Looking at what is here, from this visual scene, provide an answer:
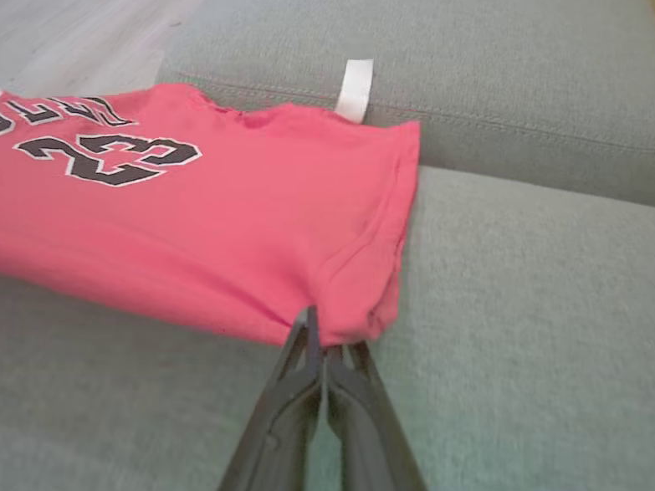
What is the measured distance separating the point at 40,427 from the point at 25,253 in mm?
69

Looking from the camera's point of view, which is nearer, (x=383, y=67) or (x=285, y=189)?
(x=285, y=189)

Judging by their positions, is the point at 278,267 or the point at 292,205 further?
the point at 292,205

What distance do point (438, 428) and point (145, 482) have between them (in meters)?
0.110

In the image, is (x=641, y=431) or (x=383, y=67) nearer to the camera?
(x=641, y=431)

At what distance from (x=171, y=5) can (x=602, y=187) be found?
135.1cm

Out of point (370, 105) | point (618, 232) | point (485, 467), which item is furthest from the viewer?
point (370, 105)

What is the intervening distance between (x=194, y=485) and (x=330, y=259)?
0.096 meters

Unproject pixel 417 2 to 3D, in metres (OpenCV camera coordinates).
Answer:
(0.091, -0.248, 0.445)

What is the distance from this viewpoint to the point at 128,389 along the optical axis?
0.520ft

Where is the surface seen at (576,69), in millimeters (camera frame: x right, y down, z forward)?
(228, -161, 392)

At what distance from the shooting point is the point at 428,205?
249 mm

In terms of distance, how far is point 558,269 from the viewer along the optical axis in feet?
0.710

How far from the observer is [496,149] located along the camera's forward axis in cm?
37.8

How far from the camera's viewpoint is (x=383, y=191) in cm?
22.4

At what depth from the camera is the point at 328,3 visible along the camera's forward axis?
44.5cm

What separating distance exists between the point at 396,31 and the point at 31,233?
36.8 cm

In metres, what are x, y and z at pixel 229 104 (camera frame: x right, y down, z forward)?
(-0.095, -0.134, 0.409)

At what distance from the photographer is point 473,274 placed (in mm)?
210

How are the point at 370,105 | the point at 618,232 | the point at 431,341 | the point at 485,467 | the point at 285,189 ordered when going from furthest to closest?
1. the point at 370,105
2. the point at 618,232
3. the point at 285,189
4. the point at 431,341
5. the point at 485,467

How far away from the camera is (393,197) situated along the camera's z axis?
0.731ft

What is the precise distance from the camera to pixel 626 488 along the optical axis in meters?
0.144

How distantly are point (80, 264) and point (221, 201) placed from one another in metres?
0.068
